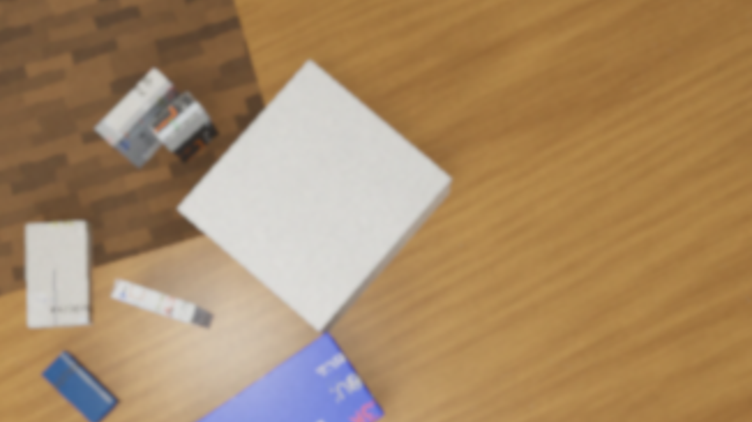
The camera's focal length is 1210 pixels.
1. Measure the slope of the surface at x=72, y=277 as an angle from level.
0°.
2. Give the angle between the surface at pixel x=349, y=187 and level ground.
0°.
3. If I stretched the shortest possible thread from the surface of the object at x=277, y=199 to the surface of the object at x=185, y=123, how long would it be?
3.3 centimetres.
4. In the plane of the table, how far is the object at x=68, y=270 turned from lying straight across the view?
87°.
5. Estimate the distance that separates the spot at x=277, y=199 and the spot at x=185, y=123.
9.1 centimetres.
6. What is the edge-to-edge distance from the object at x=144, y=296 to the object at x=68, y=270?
3.6 centimetres.
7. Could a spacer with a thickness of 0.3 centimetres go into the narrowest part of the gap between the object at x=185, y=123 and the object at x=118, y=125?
Yes.
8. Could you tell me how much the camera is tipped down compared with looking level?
80°.
